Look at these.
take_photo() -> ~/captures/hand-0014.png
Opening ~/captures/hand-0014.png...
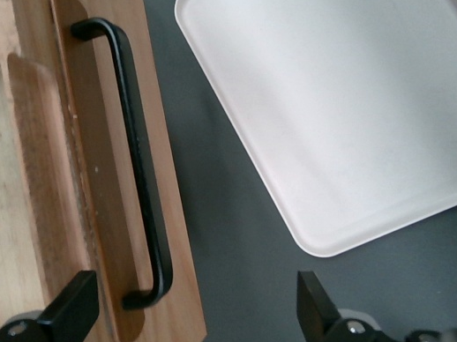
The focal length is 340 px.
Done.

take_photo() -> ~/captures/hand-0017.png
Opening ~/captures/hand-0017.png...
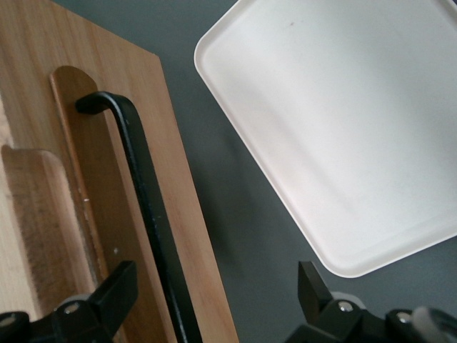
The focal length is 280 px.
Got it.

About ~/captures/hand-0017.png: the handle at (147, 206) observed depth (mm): 130
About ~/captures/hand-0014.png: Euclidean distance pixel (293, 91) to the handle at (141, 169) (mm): 278
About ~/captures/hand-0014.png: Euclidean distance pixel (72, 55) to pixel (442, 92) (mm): 360
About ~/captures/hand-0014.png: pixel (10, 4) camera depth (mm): 153
